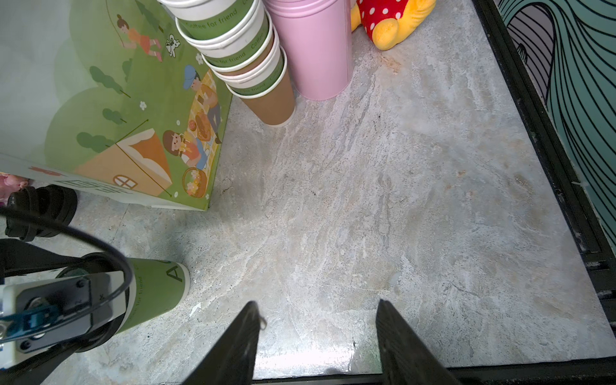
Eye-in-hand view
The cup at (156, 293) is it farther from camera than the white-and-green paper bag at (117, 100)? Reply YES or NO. YES
